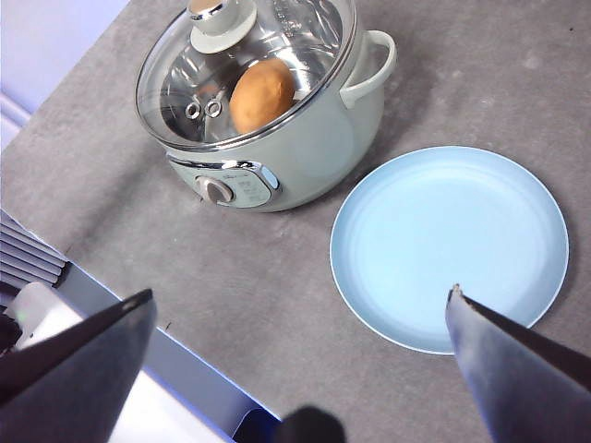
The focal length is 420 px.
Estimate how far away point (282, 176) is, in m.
0.395
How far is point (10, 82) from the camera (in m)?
1.238
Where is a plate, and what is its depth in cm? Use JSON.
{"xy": [450, 244], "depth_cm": 38.6}
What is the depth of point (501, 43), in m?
0.475
